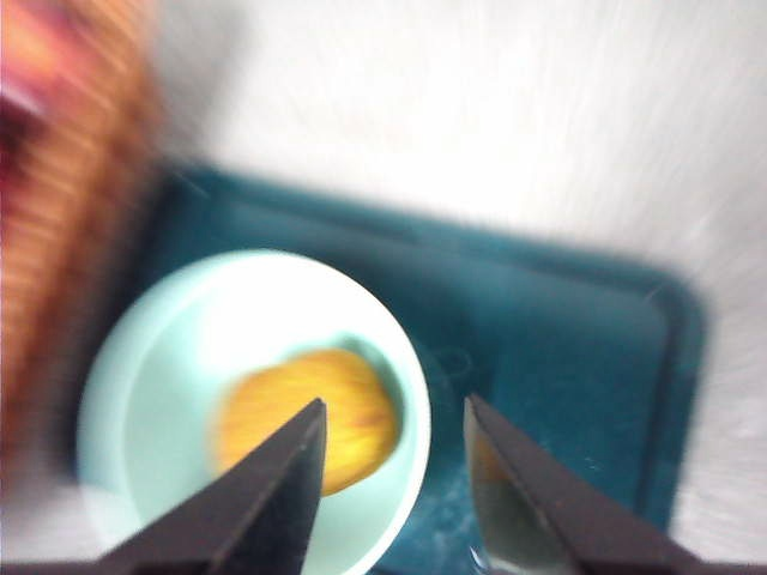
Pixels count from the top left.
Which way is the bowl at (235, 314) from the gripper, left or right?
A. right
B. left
B

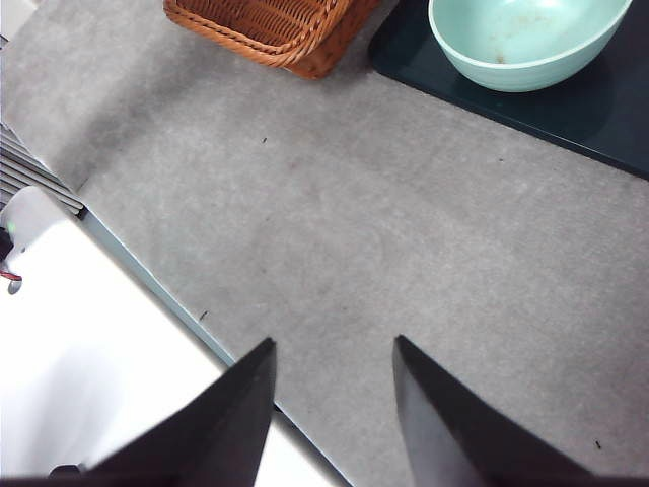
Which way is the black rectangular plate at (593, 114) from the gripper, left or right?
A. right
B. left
A

